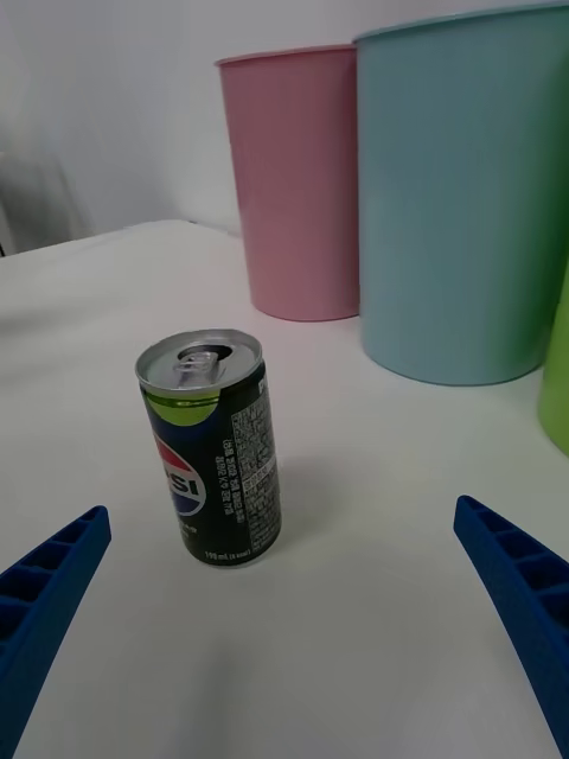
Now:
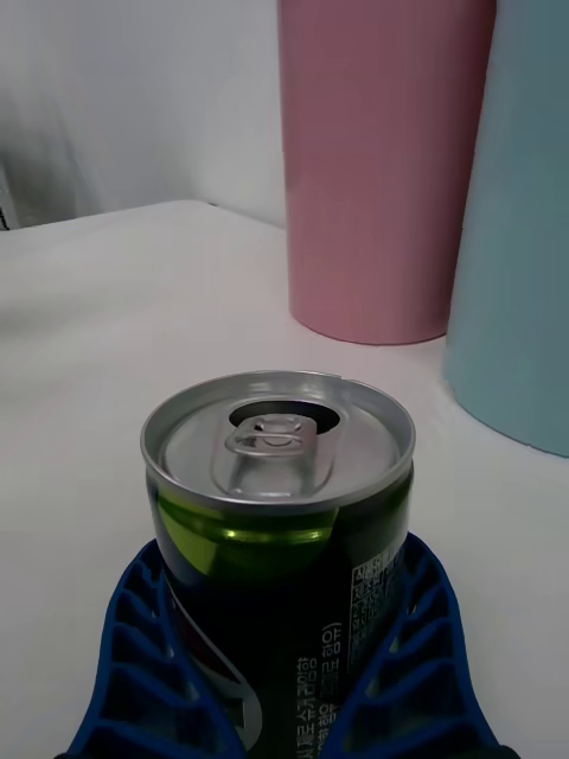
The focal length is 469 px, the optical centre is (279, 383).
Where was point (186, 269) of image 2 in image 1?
[169, 276]
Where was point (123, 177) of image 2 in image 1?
[113, 202]
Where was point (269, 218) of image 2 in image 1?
[240, 231]
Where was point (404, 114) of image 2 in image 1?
[312, 150]
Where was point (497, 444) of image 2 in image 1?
[389, 379]
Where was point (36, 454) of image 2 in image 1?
[58, 405]
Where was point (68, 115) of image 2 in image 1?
[61, 149]
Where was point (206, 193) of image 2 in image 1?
[187, 213]
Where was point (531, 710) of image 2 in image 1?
[373, 510]
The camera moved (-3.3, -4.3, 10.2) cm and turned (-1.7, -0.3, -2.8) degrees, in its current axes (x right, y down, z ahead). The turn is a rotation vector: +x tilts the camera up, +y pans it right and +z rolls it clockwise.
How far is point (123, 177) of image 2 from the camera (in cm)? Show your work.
Match in image 1: (113, 202)
Lens distortion: small
With the camera's turn undone = (113, 202) rotated by (1.7, 0.3, 2.8) degrees = (123, 178)
Shift in y = 178 - 177 = 1 px, too small to triangulate
Depth ≈ 101.5 cm
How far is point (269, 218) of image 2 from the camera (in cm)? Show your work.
Match in image 1: (240, 231)
Lens distortion: small
With the camera's turn undone = (240, 231) rotated by (1.7, 0.3, 2.8) degrees = (250, 214)
Shift in x = 250 - 269 = -19 px
Pixels from centre = 250 - 279 = -29 px
Depth = (focal length × move right - pixels from centre × move ahead) / shift = (469 × (-3.3) - (-29) × 10.2) / (-19) = (-1547.7 - (-295.8)) / (-19) = -1251.9 / (-19) = 65.9 cm
